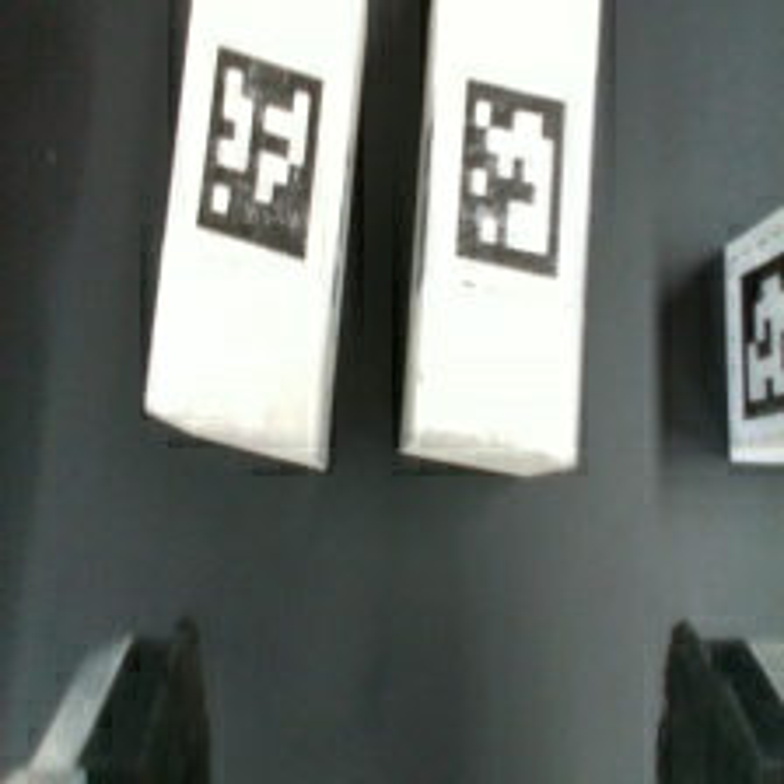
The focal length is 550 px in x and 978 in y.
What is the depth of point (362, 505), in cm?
12.8
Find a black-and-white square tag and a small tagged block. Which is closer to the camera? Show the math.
Black-and-white square tag: pixel (257, 187), depth ≈ 10.0 cm
Small tagged block: pixel (754, 260), depth ≈ 12.8 cm
Compare the depths: 10.0 < 12.8
Closer: black-and-white square tag
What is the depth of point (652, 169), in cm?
13.8
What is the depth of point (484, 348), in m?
0.101
